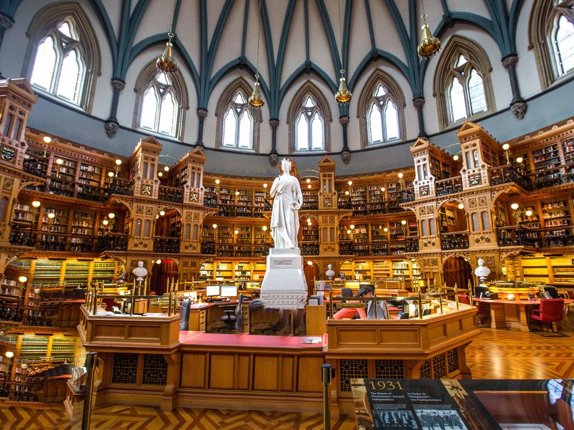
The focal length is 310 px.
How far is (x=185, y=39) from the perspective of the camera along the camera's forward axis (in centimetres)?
1966

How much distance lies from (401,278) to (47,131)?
1750cm

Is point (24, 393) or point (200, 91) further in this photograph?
point (200, 91)

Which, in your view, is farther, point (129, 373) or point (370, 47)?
point (370, 47)

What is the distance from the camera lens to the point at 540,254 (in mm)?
13250

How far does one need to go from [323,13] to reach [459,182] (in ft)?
46.4

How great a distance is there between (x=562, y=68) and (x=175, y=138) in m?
20.0

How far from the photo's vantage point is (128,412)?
4.20 m

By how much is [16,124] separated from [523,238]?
19428 millimetres

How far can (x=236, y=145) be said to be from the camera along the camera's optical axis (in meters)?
20.9

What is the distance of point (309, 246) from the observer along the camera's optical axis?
58.2 ft

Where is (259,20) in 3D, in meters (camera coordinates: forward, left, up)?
(20.68, 1.76, 12.91)

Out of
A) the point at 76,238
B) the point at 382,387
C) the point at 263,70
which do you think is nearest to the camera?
the point at 382,387

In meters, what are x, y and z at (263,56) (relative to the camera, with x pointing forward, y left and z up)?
(21.46, 1.56, 10.91)

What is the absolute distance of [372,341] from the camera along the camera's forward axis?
4.10 m

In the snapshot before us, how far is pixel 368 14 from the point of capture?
1950 centimetres

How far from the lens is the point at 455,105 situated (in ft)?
57.4

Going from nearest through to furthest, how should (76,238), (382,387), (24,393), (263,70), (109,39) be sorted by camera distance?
(382,387), (24,393), (76,238), (109,39), (263,70)

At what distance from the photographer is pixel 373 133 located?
2029cm

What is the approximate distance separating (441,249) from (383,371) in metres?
11.4

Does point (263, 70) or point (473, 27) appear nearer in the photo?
point (473, 27)

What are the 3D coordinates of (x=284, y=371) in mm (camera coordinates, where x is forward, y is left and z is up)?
(4345, 32, -2187)

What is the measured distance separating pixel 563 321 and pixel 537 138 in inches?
314
